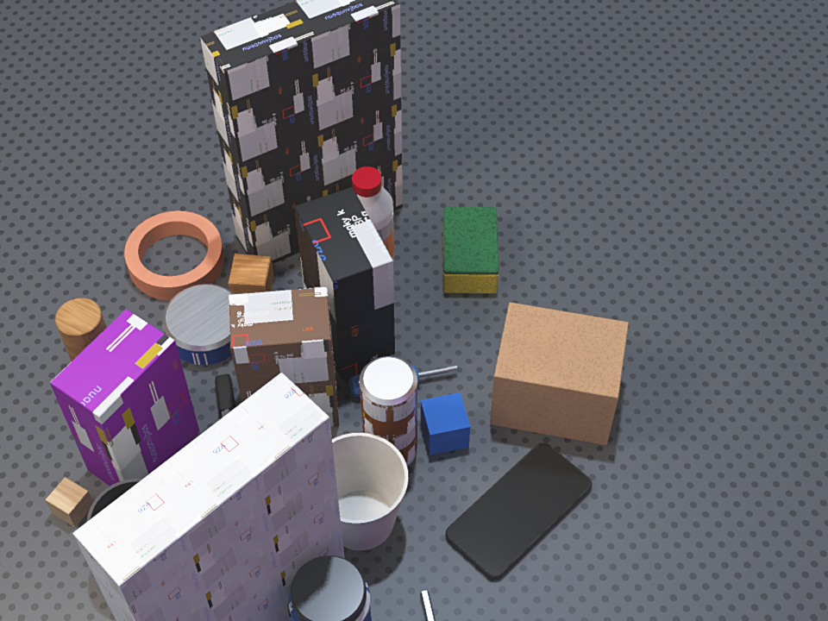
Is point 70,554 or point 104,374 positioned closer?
point 104,374

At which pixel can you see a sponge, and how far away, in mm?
(470,250), 1387 mm

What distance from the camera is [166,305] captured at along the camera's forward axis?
139.5 centimetres

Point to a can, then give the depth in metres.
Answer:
[200, 323], 1.339 metres

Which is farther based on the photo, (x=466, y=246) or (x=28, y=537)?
(x=466, y=246)

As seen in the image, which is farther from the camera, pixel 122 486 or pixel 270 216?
pixel 270 216

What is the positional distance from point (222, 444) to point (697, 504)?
0.524 m

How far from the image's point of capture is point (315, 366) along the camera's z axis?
121.6 cm

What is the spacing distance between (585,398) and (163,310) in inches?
18.36

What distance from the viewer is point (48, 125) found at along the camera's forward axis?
1.547 meters

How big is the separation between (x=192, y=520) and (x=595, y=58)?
0.917m

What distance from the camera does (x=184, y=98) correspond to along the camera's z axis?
1.572m

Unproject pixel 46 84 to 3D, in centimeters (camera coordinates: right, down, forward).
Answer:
(-44.9, -27.7, 158.6)

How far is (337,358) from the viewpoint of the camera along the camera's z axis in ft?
4.302

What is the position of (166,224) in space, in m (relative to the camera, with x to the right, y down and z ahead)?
(-0.273, -0.095, 1.433)

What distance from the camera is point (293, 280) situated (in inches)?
55.67

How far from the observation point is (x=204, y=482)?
0.934m

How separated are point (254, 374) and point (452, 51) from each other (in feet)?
1.935

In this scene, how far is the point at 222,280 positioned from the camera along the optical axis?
4.640ft
